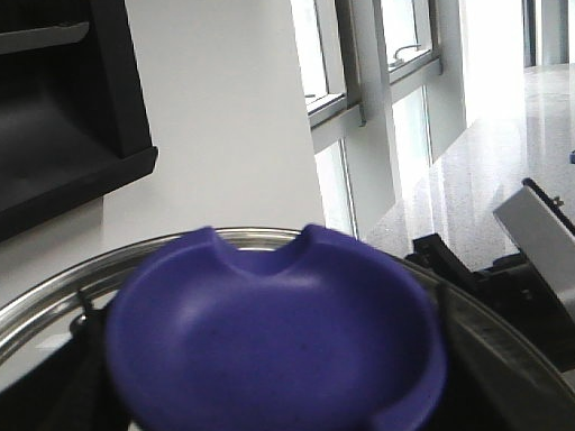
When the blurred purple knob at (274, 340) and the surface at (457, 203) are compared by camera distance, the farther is the surface at (457, 203).
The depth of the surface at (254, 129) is 69.2 centimeters.
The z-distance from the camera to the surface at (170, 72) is 56.0 centimeters.
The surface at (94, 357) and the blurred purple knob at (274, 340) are 2.9 centimeters apart.
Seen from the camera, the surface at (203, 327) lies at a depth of 9.7 centimeters.
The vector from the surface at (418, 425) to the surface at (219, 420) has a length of 2.9 centimeters.
